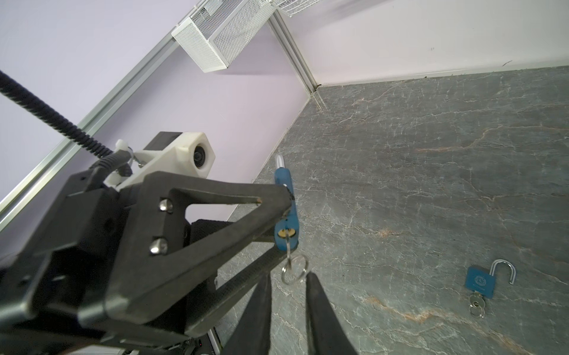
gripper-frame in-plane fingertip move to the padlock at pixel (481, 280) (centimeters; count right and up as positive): +23.7, -13.4
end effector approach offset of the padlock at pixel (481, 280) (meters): 0.097
